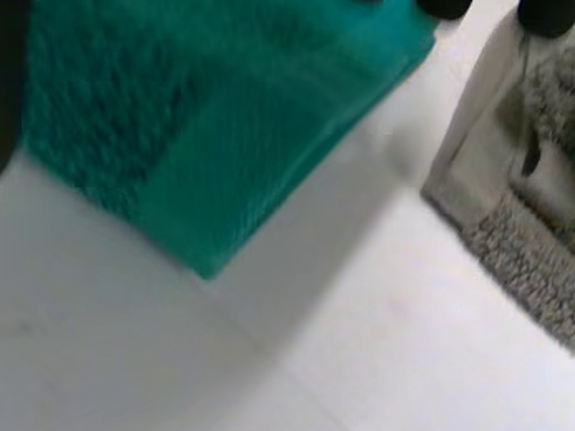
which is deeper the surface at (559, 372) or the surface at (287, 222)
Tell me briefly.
Looks like the surface at (559, 372).
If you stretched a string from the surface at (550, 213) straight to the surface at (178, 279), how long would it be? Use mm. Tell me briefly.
Looks like 123 mm.
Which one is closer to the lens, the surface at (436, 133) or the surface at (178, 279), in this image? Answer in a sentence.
The surface at (178, 279) is nearer the lens.
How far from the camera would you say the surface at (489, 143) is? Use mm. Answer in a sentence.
It's 215 mm away.
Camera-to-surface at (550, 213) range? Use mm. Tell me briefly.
202 mm, roughly.
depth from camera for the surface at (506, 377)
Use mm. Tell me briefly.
Somewhere near 180 mm.
